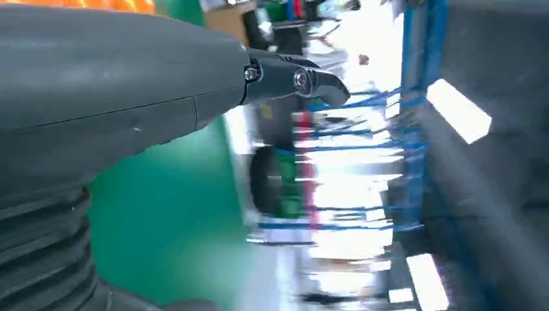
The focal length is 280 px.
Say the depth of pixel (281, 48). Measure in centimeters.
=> 137.9
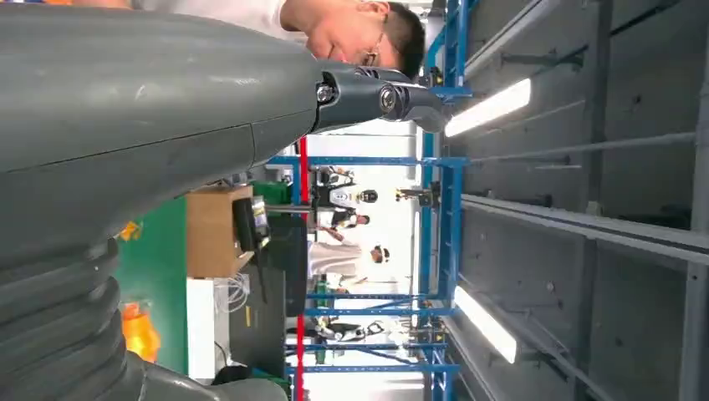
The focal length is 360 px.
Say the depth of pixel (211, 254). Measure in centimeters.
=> 84.9
